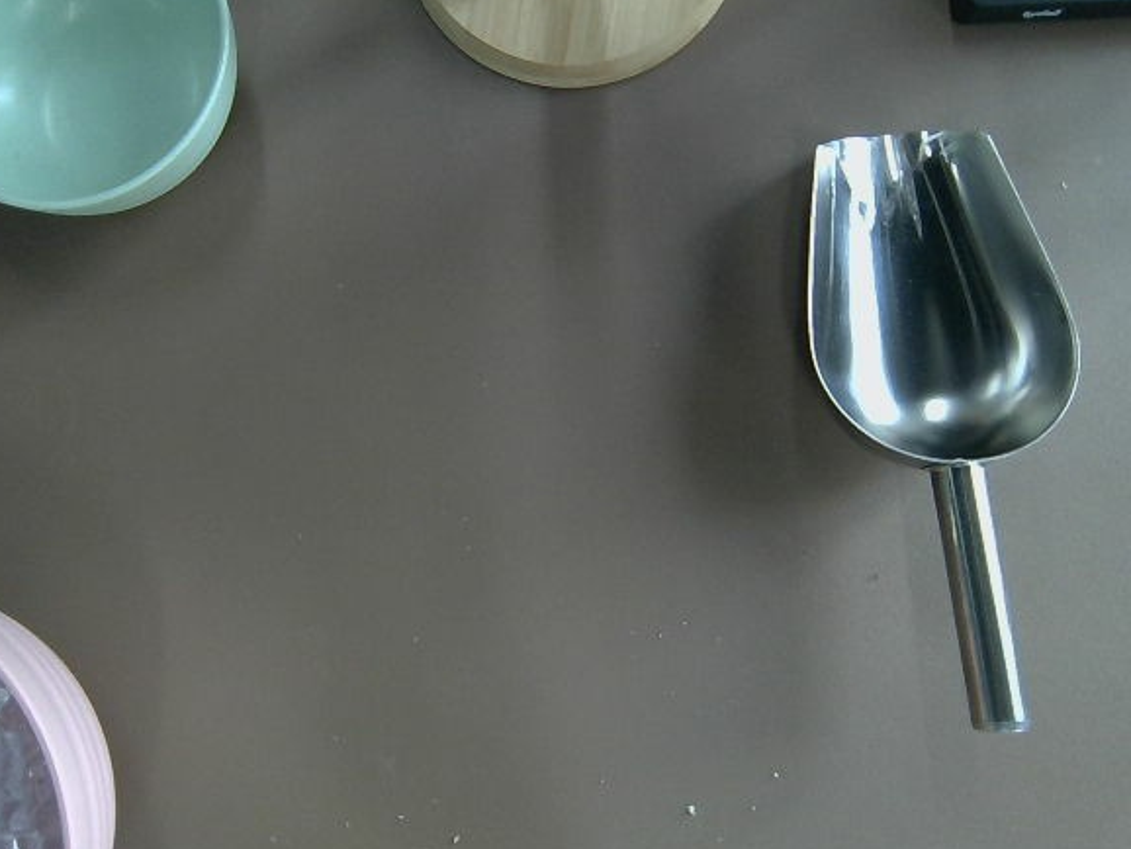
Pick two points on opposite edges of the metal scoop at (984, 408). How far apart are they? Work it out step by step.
Physical size ≈ 7.5 cm
Edge pixels: (890, 451), (1079, 366)
Size in the image = √((1079 - 890)² + (451 - 366)²) = 207 px
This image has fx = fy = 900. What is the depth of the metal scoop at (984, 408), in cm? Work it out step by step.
Distance from the camera = focal length · physical size / size in the image = 900 · 7.5 / 207 = 32.6 cm
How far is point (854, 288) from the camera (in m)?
0.363
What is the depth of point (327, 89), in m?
0.405
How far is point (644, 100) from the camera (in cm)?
39.5
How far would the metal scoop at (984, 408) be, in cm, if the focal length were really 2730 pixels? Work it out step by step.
Distance from the camera = focal length · physical size / size in the image = 2730 · 7.5 / 207 = 98.9 cm
